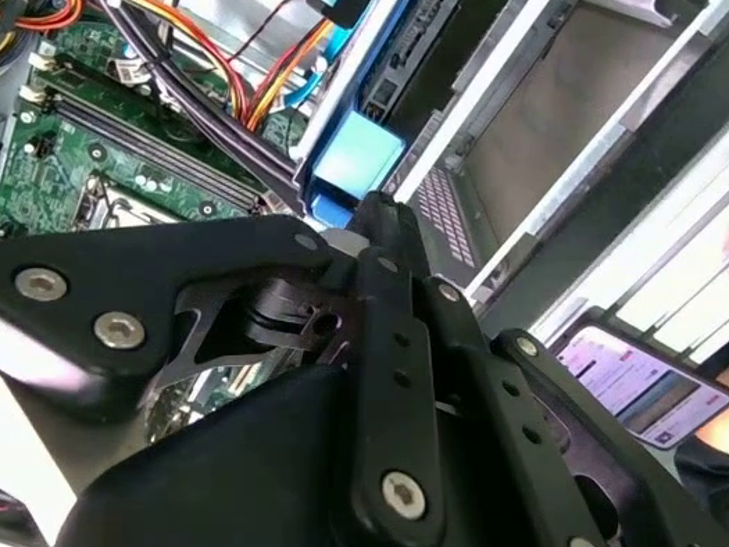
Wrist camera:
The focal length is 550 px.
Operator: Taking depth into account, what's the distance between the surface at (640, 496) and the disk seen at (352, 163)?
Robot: 13.0 cm
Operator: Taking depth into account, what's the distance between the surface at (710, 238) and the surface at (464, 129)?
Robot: 19.3 cm
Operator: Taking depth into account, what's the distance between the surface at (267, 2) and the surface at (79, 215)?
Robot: 18.1 cm
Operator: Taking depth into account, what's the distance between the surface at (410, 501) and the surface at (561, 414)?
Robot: 5.8 cm
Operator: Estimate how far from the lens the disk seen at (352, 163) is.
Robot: 18.8 cm
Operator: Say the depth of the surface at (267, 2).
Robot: 30.0 cm
